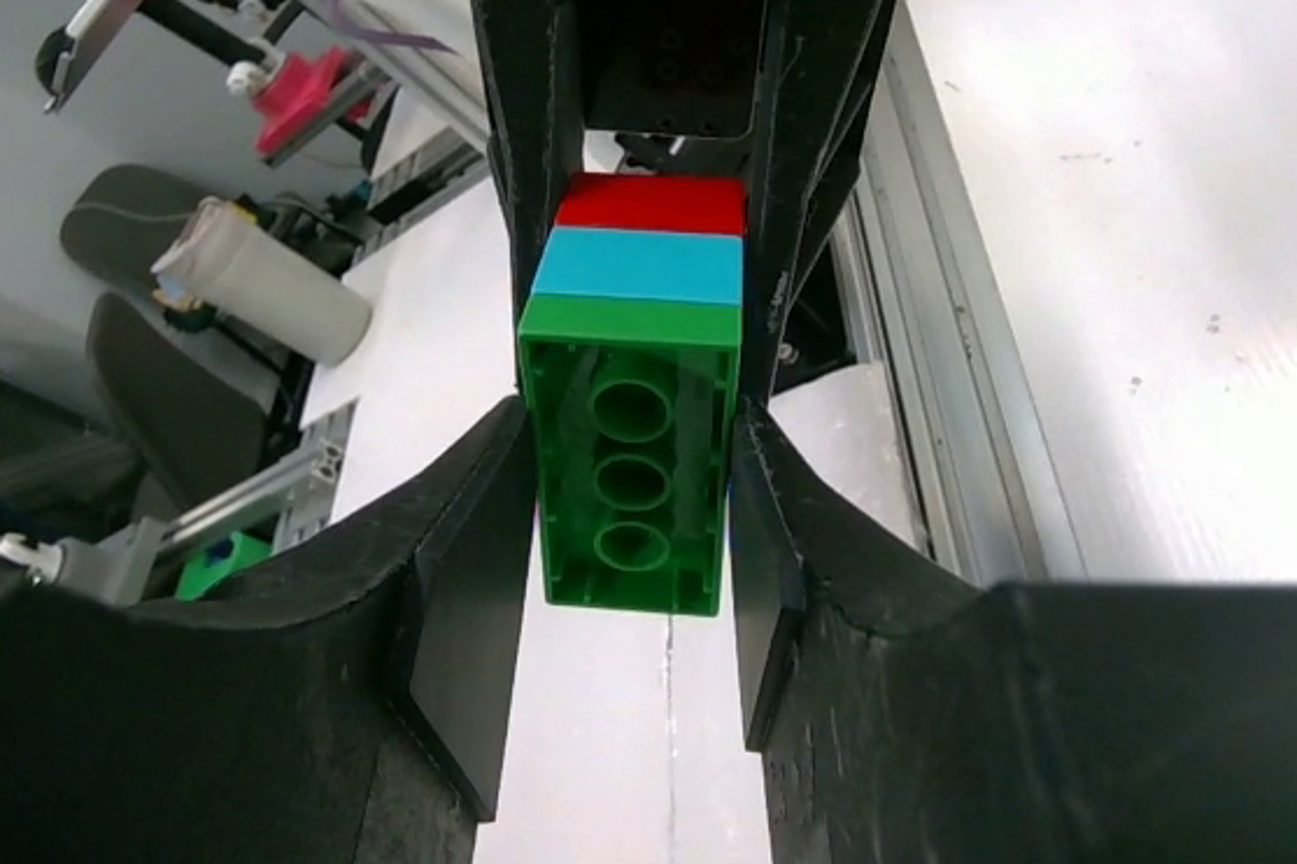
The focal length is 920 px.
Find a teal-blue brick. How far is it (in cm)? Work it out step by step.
Position in the image: (587, 261)
Endpoints: (542, 259), (742, 271)
Size in the image = √((742 - 542)² + (271 - 259)²) = 200 px
Real size ≈ 3.1 cm
Distance from the camera = focal length · real size / size in the image = 920 · 3.1 / 200 = 14.3 cm
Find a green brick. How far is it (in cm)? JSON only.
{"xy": [629, 378], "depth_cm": 13.1}
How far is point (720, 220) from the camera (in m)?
0.153
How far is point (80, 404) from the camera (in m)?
2.665
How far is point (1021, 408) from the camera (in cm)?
43.4
